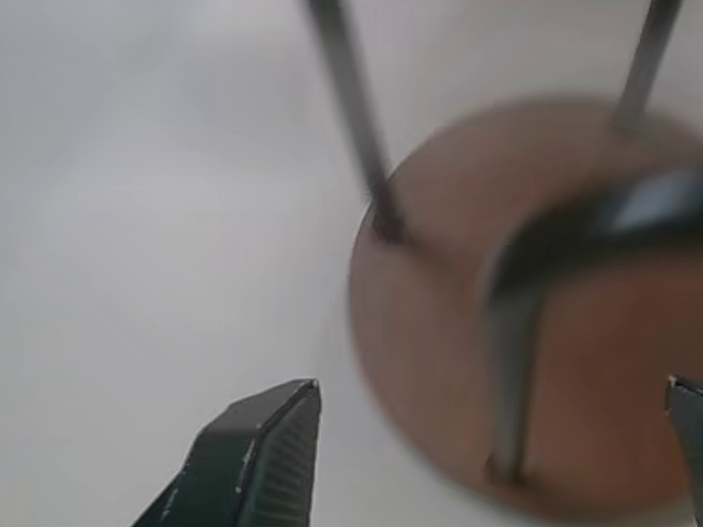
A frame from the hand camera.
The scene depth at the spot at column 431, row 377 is 16.7 centimeters.
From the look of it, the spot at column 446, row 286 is 17.5 centimeters from the camera.
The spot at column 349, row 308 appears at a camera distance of 17.8 centimeters.
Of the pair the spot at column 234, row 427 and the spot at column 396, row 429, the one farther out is the spot at column 396, row 429.
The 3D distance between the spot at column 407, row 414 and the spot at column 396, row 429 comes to 0.6 centimeters.
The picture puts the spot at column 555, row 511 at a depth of 14.9 centimeters.
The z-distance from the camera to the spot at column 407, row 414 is 16.5 centimeters.
